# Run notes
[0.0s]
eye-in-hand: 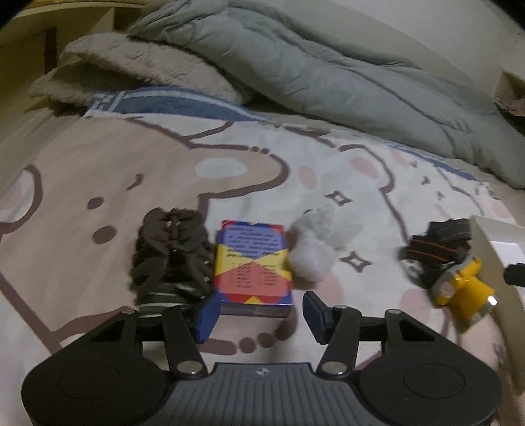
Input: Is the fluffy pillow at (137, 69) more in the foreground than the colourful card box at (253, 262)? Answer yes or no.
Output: No.
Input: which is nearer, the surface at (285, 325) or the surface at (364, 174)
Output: The surface at (285, 325).
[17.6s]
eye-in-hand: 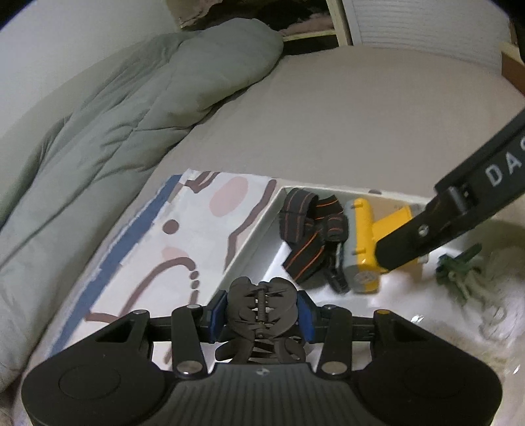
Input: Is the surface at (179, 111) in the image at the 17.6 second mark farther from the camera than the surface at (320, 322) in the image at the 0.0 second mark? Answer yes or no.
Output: Yes.
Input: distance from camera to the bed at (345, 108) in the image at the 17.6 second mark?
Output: 435 mm.
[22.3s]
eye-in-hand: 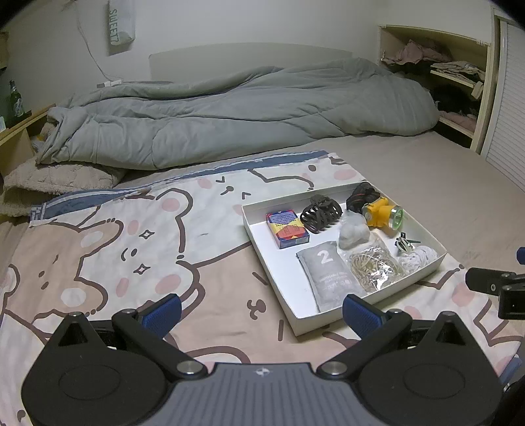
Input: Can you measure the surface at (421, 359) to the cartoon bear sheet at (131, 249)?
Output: 524 mm.
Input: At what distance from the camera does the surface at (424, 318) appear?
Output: 316 mm.
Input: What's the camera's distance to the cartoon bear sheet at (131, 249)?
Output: 467 mm.
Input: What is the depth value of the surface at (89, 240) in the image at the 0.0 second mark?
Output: 176 mm.
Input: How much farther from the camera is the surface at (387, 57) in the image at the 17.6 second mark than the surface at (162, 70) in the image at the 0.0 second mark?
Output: 249 mm.
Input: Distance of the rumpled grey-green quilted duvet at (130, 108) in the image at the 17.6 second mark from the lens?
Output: 484 mm.
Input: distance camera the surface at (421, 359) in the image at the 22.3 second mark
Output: 55 mm.
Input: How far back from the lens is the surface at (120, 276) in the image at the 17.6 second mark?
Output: 295 mm.
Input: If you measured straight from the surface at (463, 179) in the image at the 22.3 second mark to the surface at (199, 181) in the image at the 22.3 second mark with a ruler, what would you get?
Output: 931 mm.
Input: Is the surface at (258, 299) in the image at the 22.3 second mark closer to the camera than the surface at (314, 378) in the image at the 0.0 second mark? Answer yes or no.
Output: No.
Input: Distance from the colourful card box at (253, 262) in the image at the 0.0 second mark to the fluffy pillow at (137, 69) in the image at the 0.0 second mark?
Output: 414 mm.
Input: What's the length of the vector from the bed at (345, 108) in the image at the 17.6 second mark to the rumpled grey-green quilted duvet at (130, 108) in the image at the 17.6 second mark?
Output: 504 mm.
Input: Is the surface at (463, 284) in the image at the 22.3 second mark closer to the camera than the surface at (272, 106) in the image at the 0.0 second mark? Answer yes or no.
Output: Yes.
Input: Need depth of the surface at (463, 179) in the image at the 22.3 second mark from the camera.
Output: 677 mm.
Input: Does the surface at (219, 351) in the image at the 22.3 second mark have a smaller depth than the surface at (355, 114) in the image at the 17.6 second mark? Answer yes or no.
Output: Yes.
